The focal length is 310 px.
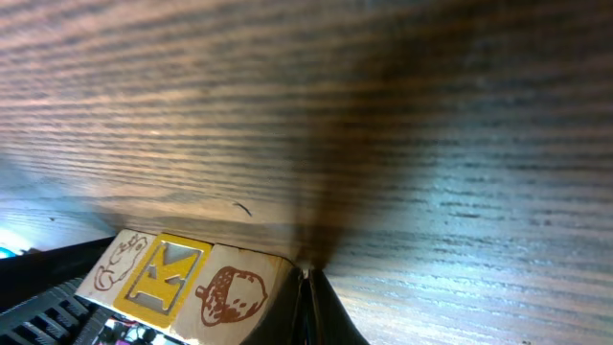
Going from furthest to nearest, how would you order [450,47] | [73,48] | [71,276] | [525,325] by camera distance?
[71,276]
[525,325]
[73,48]
[450,47]

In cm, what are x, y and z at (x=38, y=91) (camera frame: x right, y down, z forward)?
(-5.6, -1.7, 6.5)

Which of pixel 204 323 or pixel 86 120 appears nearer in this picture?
pixel 86 120

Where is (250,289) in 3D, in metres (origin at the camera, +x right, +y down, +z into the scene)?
(-0.016, 0.035, 0.092)

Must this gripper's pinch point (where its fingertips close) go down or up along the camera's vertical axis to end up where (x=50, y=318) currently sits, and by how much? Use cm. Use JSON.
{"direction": "down", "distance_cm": 3.0}

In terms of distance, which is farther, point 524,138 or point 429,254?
point 429,254

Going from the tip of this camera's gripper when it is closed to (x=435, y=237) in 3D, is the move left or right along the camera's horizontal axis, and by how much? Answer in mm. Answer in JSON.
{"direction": "right", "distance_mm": 24}

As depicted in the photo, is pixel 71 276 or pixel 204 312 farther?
pixel 71 276

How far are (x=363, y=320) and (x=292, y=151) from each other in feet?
0.315

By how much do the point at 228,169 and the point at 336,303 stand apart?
3.8 cm

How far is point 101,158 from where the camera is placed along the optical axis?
8.3 centimetres

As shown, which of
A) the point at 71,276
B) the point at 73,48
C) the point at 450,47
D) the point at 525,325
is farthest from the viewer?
the point at 71,276

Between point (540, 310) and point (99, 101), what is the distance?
99 mm

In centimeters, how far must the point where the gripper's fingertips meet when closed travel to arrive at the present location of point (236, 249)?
2.6

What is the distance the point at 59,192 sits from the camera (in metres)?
0.129

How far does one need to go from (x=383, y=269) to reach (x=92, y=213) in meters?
0.132

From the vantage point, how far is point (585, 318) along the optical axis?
0.061 meters

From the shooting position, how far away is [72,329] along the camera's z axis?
138mm

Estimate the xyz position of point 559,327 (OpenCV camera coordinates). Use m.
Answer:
(0.056, 0.034, 0.067)

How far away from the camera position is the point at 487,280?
0.205 ft

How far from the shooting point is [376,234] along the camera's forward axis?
63mm

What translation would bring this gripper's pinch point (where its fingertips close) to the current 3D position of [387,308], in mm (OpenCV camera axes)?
(27, 9, 4)

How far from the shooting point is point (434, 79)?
33 millimetres

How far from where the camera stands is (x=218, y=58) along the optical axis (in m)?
0.041

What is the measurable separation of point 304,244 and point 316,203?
0.023 meters

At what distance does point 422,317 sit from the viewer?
94mm

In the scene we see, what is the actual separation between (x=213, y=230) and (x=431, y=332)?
0.079 meters
